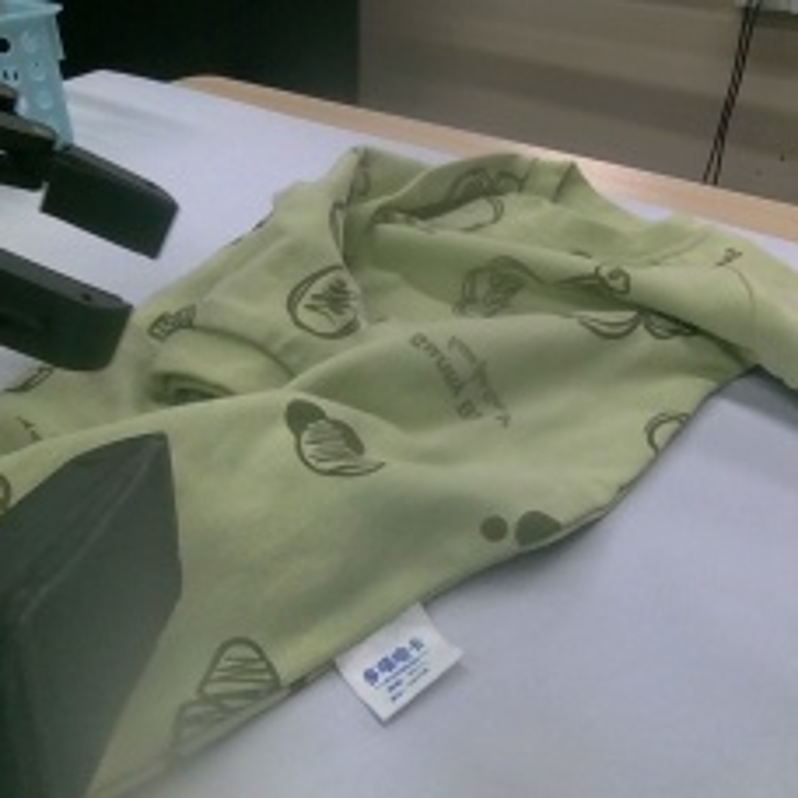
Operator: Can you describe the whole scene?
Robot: A light green garment with dark printed doodles lies crumpled on a white tabletop, with a small white tag sticking out from its edge. Dark gripper parts reach in from the left, and part of a light blue perforated basket shows in the top left corner. Behind the table are a dark panel and a greyish wall or partition.
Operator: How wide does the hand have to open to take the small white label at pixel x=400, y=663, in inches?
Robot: About 0.7 in
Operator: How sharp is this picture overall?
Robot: Slightly blurry and grainy
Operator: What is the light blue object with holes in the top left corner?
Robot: A plastic basket
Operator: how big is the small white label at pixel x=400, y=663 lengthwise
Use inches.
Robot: About 1.0 in
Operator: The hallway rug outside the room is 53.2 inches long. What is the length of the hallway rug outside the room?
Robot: The hallway rug is 53.2 inches long.
